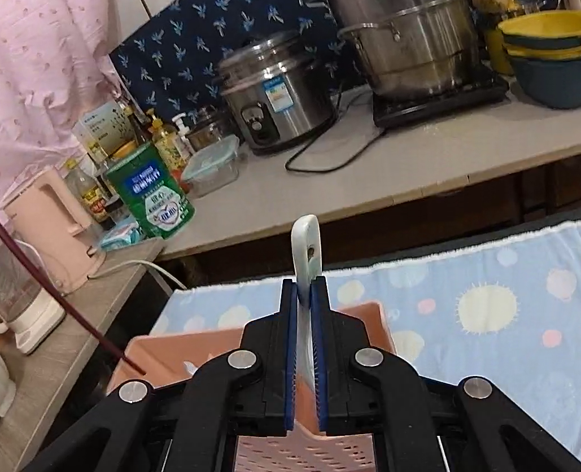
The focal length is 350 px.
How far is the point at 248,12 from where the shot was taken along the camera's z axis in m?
0.866

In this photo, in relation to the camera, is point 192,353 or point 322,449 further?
point 192,353

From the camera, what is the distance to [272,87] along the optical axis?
72.6 cm

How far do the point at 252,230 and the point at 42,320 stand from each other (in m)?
0.462

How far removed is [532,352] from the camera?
0.777 ft

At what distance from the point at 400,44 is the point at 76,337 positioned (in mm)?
761

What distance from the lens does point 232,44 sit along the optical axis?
3.106 ft

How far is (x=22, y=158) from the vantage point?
2.366 feet

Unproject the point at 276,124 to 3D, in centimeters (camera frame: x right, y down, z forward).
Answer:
(-3.2, -25.3, 77.0)

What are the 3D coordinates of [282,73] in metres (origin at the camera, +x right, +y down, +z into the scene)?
(-0.021, -0.359, 0.717)

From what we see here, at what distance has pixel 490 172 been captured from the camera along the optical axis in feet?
1.404

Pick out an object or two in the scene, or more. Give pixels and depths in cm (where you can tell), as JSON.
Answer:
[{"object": "maroon chopstick", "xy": [30, 263]}, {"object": "steel steamer pot", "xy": [403, 16], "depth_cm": 49.6}, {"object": "white utensil handle", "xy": [308, 245], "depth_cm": 11.0}, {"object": "rice cooker", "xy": [273, 90], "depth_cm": 72.9}, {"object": "counter", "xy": [442, 163], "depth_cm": 48.9}, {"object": "pale blue dotted cloth", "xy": [555, 321], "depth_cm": 24.4}]

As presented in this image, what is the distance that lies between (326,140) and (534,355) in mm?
628

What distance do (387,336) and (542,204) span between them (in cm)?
59.9

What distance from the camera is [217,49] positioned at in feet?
3.172

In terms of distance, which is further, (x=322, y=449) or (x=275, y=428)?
(x=322, y=449)

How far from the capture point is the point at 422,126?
614 mm

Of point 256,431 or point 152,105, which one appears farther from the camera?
point 152,105
